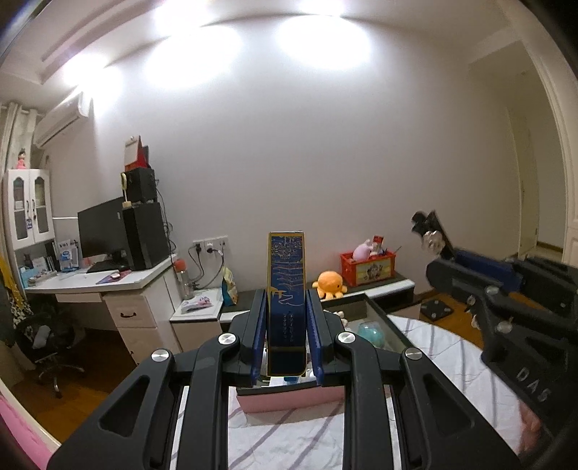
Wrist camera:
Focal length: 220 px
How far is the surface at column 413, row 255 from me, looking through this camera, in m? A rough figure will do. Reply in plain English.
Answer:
I'd estimate 1.5m.
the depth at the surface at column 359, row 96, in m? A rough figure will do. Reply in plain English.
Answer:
Maybe 1.3m.
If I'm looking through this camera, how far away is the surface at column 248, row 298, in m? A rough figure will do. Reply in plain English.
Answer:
Around 1.4m.
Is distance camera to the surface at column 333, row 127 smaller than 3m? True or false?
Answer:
True
